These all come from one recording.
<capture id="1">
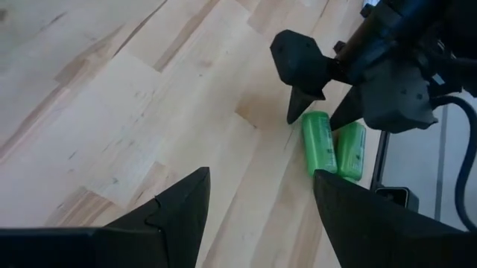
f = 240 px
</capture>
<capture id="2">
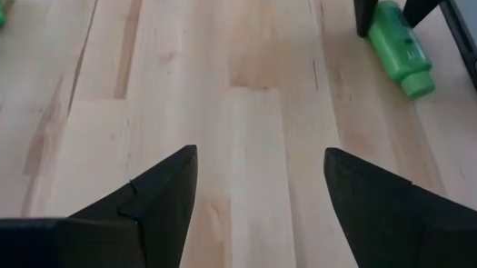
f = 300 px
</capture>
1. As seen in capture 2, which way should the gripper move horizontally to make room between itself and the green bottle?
Left
